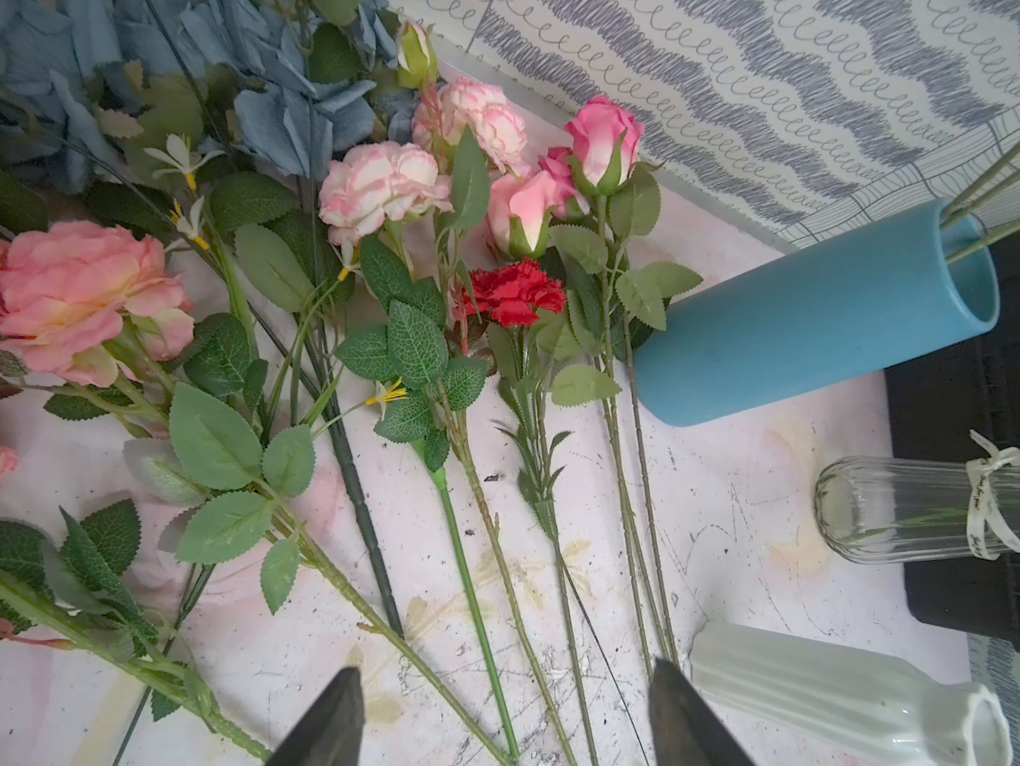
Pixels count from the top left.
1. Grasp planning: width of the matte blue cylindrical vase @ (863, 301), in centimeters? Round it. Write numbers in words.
Eight centimetres.
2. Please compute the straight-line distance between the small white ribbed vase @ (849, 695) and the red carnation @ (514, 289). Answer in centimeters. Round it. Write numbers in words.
Thirty-one centimetres.
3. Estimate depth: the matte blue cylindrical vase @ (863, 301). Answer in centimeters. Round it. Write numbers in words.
Twenty-seven centimetres.
